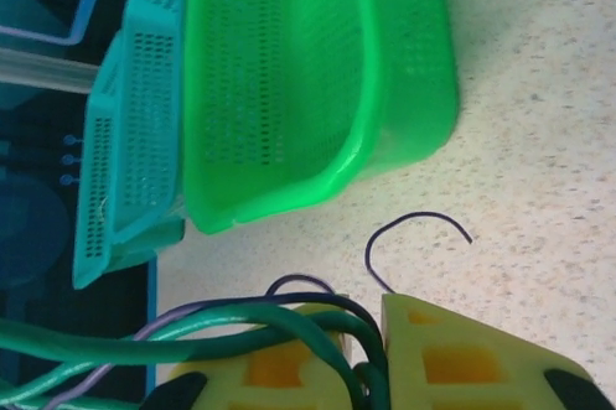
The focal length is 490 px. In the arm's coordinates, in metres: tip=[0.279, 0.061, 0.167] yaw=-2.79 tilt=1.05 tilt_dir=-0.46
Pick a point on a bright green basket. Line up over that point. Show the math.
Bright green basket: at (321, 86)
Going straight down, the gripper lands at: (375, 317)
Error right in the image ≈ -0.265 m
Error up in the image ≈ 0.152 m
Image right, in the arm's axes = (cos(yaw), sin(yaw)) = (cos(-2.79), sin(-2.79)) = (-0.939, -0.344)
Image up, in the arm's axes = (-sin(yaw), cos(yaw)) = (0.344, -0.939)
Move = error right × image right + error up × image up = -0.265 × (-0.939, -0.344) + 0.152 × (0.344, -0.939) = (0.301, -0.052) m
New position = tip + move = (0.279, 0.061) + (0.301, -0.052) = (0.580, 0.009) m
Distance to move = √(0.301² + (-0.052)²) = 0.305 m
Already lined up (within 0.02 m)? 0.305 ≥ 0.02, so no
